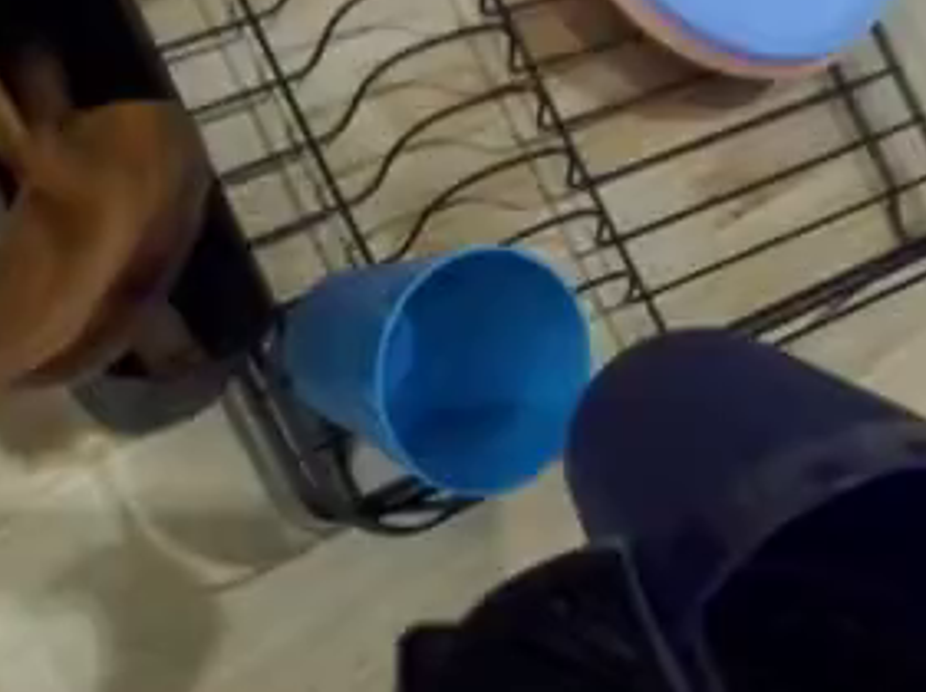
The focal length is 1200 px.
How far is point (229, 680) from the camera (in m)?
0.44
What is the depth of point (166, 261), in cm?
21.9
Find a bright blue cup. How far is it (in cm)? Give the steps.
Location: (439, 341)
Edge pixels: (308, 403), (587, 352)
Apparent span = sqrt((587 - 308)^2 + (403 - 352)^2) = 284 px
True span: about 9.3 cm
Distance from the camera = focal length * true span / apparent span = 1200 * 9.3 / 284 = 39.3 cm
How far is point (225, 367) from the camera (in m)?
0.34
